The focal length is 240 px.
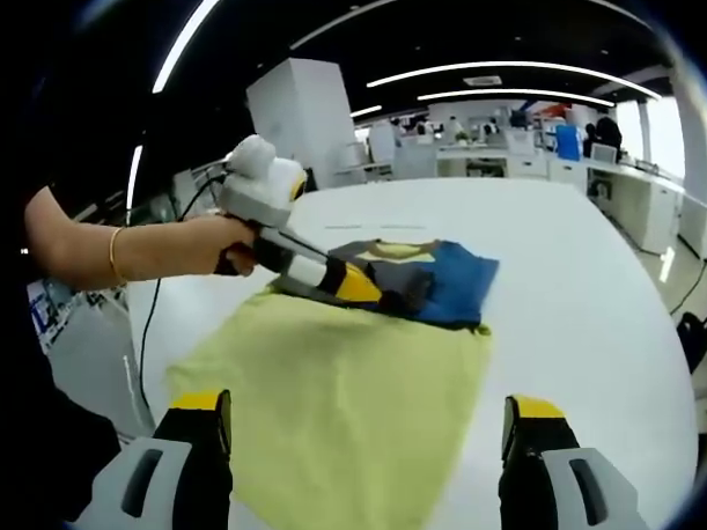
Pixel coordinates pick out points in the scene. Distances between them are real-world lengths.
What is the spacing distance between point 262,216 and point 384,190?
0.849 m

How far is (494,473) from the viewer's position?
95 millimetres

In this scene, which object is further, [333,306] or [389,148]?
[389,148]

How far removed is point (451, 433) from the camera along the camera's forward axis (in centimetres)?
13.6

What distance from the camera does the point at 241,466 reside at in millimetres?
136

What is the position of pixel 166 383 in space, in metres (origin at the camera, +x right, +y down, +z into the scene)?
(-0.267, 0.159, 0.240)

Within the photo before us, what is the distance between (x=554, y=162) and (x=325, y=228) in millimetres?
2122

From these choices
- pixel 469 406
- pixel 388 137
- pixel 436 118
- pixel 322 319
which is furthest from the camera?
pixel 436 118

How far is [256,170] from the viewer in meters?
0.191

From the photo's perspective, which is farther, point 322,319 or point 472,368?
point 322,319

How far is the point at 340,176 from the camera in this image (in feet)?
9.636

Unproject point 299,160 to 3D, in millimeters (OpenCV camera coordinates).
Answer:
(-693, -1338, 2877)

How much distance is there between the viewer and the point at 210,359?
274 millimetres

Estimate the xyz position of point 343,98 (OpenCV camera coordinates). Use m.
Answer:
(-0.172, -2.429, 2.988)

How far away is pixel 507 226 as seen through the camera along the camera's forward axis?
42.4 cm

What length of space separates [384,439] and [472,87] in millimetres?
7011

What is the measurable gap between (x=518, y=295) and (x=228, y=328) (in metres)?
0.404

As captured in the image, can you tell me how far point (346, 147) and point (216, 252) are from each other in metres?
2.752

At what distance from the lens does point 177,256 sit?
18.6cm

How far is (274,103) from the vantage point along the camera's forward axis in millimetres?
2613

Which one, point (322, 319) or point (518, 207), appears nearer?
point (322, 319)

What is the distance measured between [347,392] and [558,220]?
544 mm

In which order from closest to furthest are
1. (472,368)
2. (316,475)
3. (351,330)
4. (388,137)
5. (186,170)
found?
(316,475)
(472,368)
(351,330)
(388,137)
(186,170)
